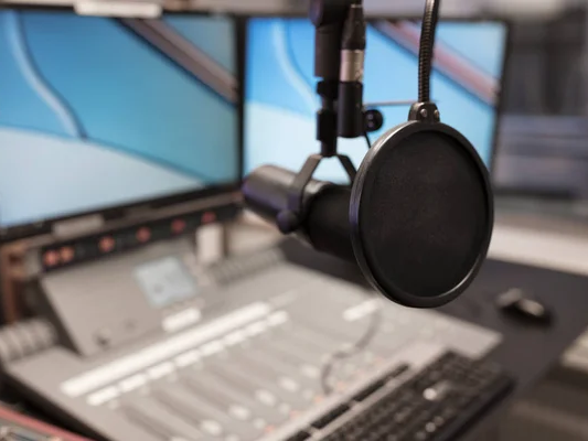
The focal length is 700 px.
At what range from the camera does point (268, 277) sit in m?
1.45

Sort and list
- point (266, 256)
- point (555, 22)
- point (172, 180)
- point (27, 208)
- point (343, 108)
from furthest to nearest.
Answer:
point (555, 22)
point (266, 256)
point (172, 180)
point (27, 208)
point (343, 108)

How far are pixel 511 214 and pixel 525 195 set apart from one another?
0.18m

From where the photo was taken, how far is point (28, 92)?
105 centimetres

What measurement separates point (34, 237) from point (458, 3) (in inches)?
59.1

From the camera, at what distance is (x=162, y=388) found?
1013mm

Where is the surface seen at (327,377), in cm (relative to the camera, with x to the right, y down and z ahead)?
(5, 24, 104)

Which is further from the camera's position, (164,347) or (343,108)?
(164,347)

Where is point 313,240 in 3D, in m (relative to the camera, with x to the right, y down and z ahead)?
(0.02, 0.02, 0.73)

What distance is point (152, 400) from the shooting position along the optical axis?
3.23 feet

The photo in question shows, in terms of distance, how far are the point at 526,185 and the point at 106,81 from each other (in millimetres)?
1468

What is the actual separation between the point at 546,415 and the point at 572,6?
1.18 m

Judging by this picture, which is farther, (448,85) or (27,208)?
(448,85)

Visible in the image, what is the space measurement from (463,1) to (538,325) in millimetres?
1192

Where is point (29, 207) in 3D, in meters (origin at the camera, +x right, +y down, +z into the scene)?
(-0.41, -0.02, 1.07)

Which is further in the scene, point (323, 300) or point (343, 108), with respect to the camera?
point (323, 300)

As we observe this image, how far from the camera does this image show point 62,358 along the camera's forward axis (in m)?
1.10

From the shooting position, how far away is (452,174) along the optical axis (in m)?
0.61

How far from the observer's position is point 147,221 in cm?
125

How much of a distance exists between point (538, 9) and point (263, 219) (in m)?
1.64

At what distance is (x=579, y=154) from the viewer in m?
2.01

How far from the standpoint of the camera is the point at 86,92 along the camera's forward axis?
3.69 feet

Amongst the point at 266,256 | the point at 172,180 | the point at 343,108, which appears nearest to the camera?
the point at 343,108
